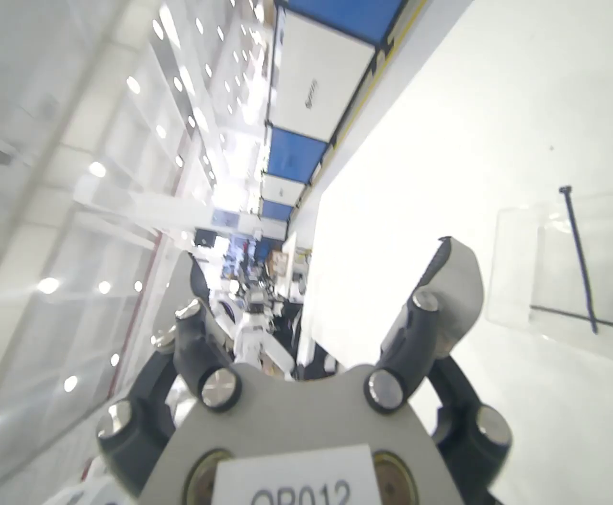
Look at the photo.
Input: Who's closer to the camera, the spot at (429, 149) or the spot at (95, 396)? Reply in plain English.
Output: Checking the spot at (429, 149) against the spot at (95, 396), the one with less depth is the spot at (429, 149).
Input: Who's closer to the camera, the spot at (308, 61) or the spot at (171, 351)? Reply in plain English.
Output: Checking the spot at (308, 61) against the spot at (171, 351), the one with less depth is the spot at (171, 351).
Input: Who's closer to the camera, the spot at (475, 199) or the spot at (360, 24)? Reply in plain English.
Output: Checking the spot at (475, 199) against the spot at (360, 24), the one with less depth is the spot at (475, 199).
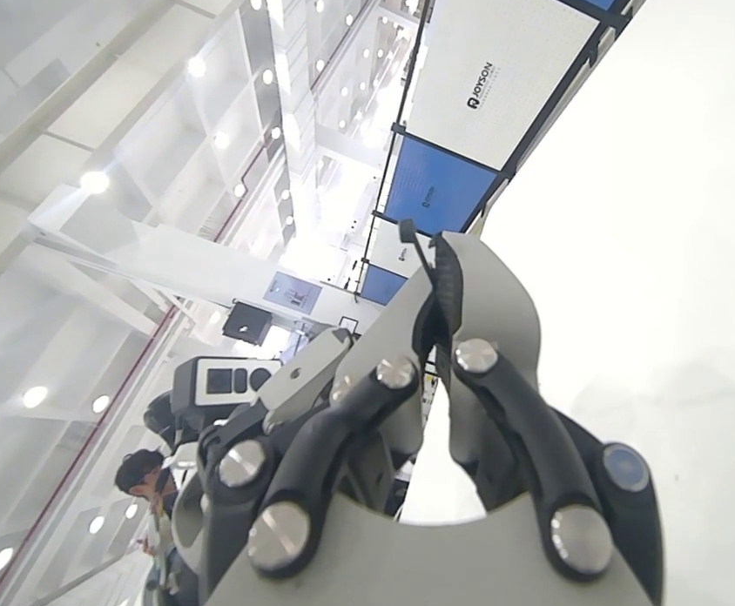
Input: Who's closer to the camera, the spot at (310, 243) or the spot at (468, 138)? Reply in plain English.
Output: Checking the spot at (310, 243) against the spot at (468, 138), the one with less depth is the spot at (468, 138).
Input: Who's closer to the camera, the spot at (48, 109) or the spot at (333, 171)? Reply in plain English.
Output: Checking the spot at (48, 109) against the spot at (333, 171), the one with less depth is the spot at (48, 109).
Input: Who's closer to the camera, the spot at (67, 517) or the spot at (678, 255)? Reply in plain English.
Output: Checking the spot at (67, 517) against the spot at (678, 255), the one with less depth is the spot at (678, 255).
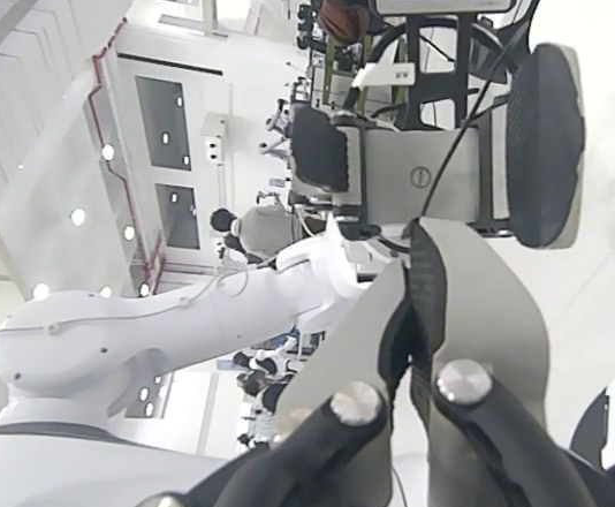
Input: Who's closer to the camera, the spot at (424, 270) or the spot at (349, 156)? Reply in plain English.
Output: Checking the spot at (424, 270) against the spot at (349, 156), the one with less depth is the spot at (424, 270).
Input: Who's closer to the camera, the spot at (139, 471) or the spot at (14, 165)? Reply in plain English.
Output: Checking the spot at (139, 471) against the spot at (14, 165), the one with less depth is the spot at (139, 471).
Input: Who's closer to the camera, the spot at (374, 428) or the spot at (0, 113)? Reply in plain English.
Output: Checking the spot at (374, 428) against the spot at (0, 113), the one with less depth is the spot at (374, 428).
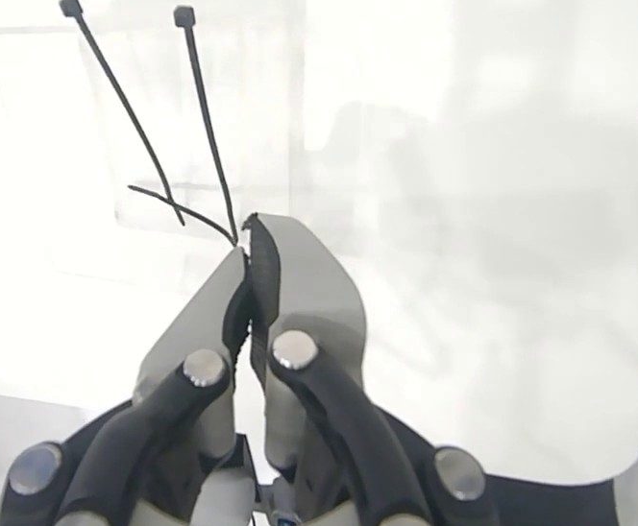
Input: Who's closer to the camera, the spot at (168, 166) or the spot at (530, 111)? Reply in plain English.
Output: Checking the spot at (168, 166) against the spot at (530, 111), the one with less depth is the spot at (530, 111).
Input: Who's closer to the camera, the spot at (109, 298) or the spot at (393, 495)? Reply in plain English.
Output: Checking the spot at (109, 298) against the spot at (393, 495), the one with less depth is the spot at (393, 495).
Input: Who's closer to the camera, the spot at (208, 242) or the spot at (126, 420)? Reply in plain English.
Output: Checking the spot at (208, 242) against the spot at (126, 420), the one with less depth is the spot at (126, 420).
